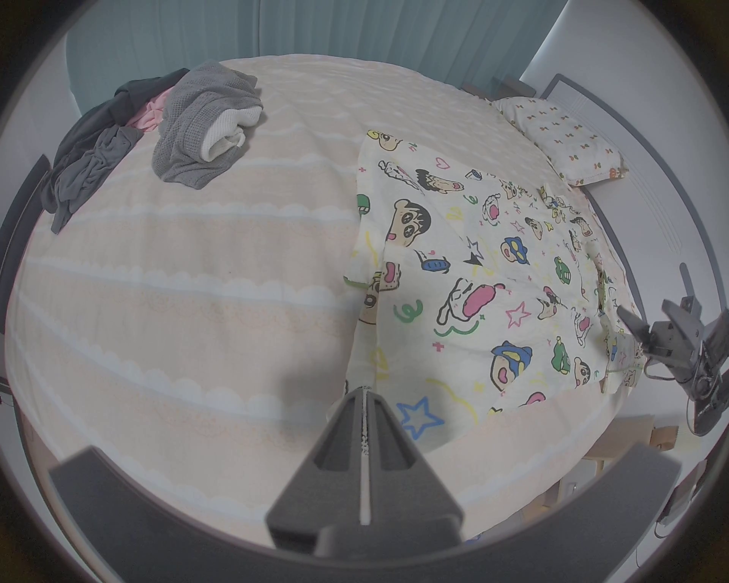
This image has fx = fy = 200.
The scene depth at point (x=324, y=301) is 13.8 centimetres.
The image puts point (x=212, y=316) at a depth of 11.8 centimetres.
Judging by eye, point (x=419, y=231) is 14.7 centimetres from the camera.
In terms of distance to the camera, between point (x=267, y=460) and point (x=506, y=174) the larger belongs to point (x=506, y=174).
